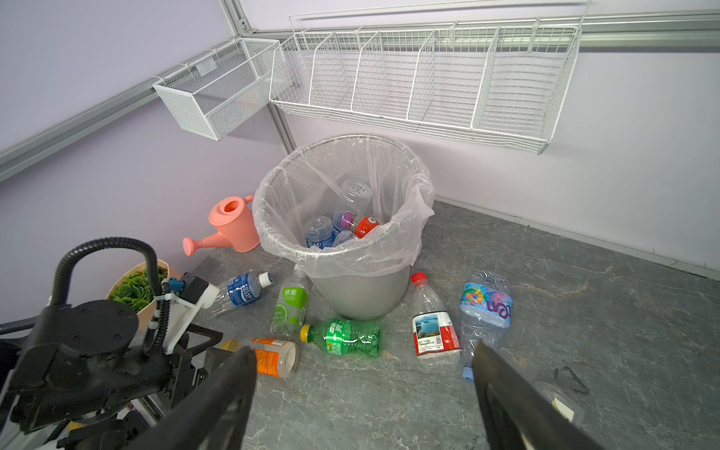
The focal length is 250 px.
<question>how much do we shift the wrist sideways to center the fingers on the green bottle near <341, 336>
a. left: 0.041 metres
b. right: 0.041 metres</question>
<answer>a</answer>
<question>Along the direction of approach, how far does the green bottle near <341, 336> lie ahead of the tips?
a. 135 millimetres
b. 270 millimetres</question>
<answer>b</answer>
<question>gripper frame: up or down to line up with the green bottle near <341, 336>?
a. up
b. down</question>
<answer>b</answer>
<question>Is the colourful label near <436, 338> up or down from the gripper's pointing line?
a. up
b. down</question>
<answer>b</answer>
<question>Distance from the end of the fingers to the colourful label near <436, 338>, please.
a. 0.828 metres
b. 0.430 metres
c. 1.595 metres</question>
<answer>b</answer>
